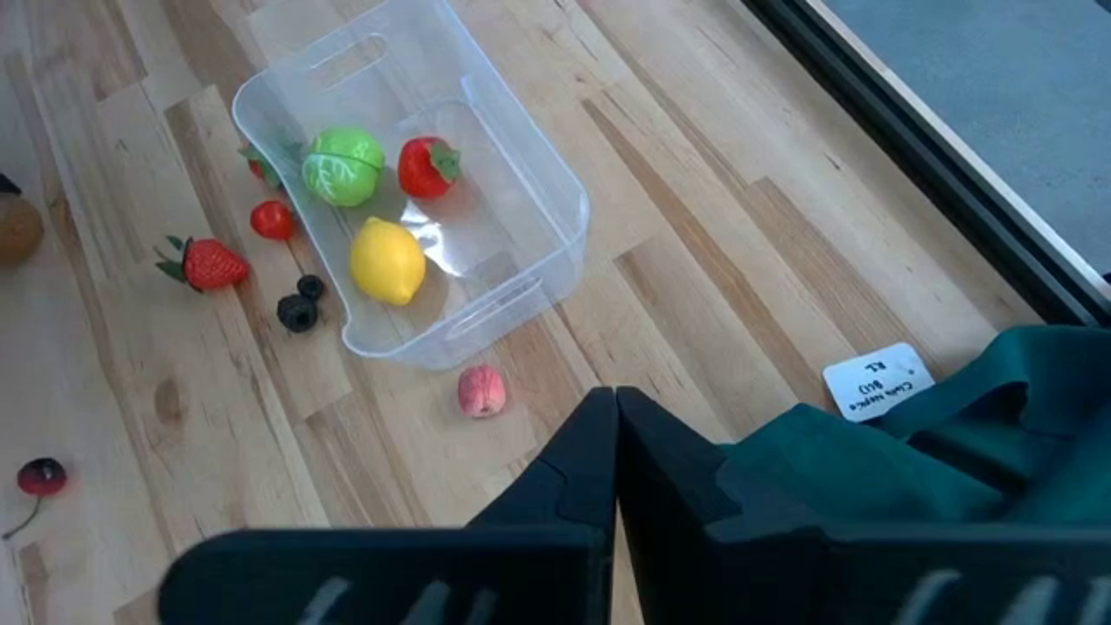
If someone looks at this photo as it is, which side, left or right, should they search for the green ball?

left

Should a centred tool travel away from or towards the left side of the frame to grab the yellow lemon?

towards

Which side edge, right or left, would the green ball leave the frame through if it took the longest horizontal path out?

right

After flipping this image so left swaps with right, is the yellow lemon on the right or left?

right

